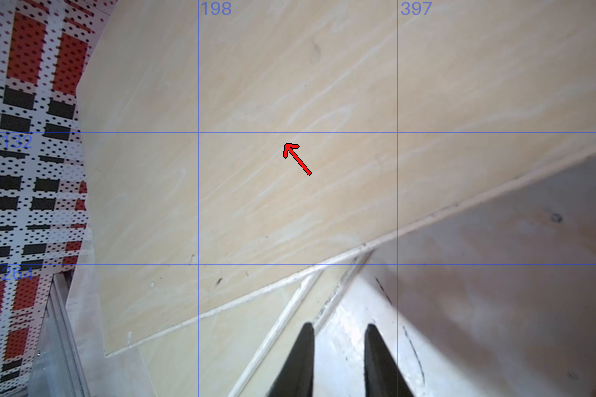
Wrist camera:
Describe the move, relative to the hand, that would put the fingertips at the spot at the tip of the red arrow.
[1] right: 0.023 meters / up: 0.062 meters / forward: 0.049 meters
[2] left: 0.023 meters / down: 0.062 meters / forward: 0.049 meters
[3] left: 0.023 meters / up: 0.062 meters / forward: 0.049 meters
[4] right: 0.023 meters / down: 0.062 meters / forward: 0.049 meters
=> 3
